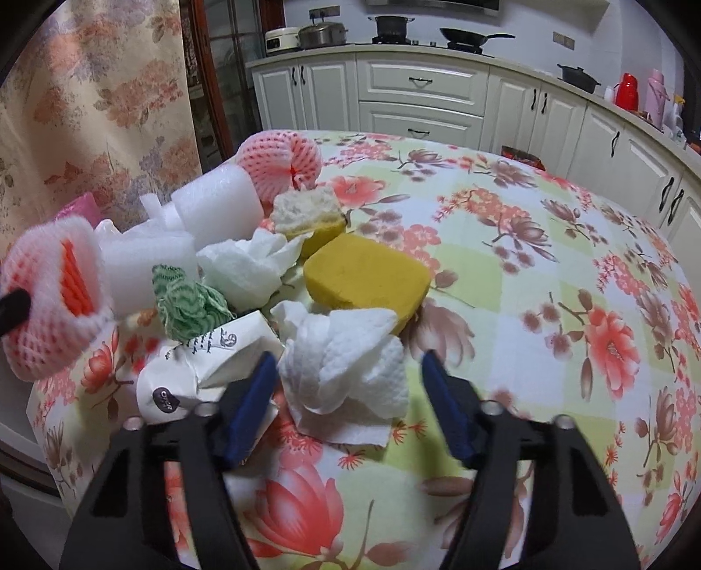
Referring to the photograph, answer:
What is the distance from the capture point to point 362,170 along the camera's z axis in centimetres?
30.0

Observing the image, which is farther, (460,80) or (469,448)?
(460,80)

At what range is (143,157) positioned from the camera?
0.41 m

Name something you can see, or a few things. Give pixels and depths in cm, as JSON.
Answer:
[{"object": "crumpled paper towel", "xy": [350, 364], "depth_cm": 10.4}]

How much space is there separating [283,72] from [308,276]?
5.994ft

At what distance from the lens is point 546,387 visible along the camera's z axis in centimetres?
12.5

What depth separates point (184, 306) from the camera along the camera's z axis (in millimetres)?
111

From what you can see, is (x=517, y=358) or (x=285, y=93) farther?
(x=285, y=93)

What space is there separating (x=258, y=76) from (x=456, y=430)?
205.1 centimetres

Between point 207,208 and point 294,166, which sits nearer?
point 207,208

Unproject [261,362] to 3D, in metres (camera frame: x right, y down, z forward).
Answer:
(-0.036, 0.030, 0.104)

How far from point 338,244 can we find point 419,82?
149.4cm

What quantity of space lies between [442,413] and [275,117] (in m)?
2.02

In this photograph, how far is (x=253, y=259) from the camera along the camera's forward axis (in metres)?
0.15

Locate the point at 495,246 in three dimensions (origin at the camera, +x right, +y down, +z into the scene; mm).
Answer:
(125, -36, 204)

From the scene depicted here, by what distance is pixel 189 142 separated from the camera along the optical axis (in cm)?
51.3

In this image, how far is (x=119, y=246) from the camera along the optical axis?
0.382ft

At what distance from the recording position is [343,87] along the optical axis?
4.196ft
